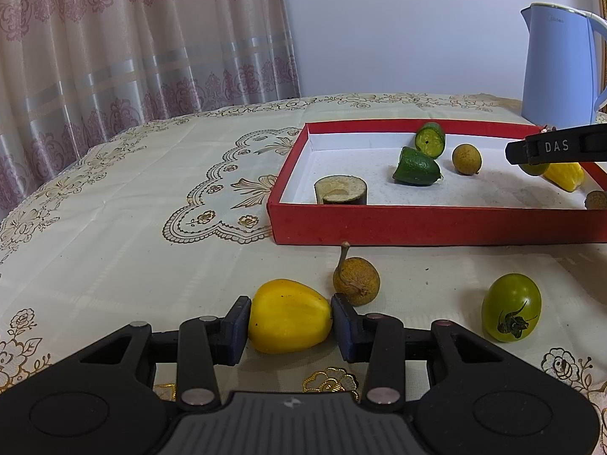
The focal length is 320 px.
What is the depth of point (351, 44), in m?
1.119
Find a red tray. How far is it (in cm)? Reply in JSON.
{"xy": [297, 224], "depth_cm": 21.0}
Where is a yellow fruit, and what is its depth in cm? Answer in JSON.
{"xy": [290, 317], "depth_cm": 13.2}
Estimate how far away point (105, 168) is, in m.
0.461
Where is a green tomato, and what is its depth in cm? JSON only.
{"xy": [511, 306], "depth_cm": 11.9}
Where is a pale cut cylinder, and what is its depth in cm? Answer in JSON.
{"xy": [332, 189], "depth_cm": 21.0}
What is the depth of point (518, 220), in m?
0.171
